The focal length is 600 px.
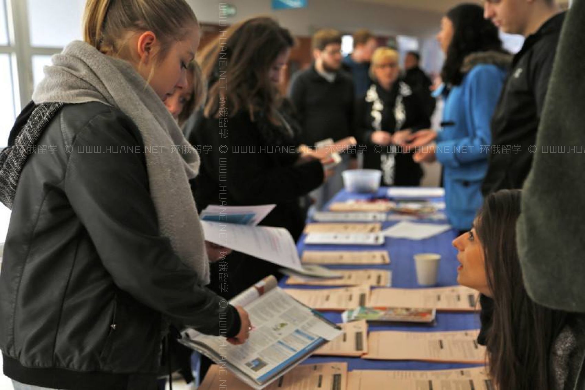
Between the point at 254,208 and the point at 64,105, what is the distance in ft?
2.47

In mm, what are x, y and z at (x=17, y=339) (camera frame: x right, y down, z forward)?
(-449, 236, 978)

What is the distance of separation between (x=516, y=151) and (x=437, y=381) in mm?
1073

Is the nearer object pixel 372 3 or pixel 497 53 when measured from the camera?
pixel 497 53

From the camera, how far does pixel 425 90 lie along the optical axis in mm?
5781

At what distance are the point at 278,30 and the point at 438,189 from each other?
6.22ft

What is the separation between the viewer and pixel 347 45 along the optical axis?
8.35 metres

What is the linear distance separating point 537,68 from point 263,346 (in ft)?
4.22

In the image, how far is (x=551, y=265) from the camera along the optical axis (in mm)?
585

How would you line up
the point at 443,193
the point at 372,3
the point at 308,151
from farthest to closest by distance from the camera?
the point at 372,3 → the point at 443,193 → the point at 308,151

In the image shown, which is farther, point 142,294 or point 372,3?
point 372,3

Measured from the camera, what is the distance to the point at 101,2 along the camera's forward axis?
3.39ft

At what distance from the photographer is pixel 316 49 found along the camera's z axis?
478 cm

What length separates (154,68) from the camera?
106 centimetres

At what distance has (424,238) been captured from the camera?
243cm

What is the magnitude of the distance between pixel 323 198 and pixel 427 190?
4.56ft

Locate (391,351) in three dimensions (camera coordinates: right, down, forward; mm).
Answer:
(227, 357, 1370)

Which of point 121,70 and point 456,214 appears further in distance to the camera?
point 456,214

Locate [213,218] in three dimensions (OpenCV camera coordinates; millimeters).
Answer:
(-205, 62, 1557)

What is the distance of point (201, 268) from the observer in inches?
42.9

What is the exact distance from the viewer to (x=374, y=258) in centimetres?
216

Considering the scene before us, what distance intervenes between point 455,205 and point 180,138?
1.69 m

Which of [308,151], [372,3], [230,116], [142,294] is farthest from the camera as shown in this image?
[372,3]
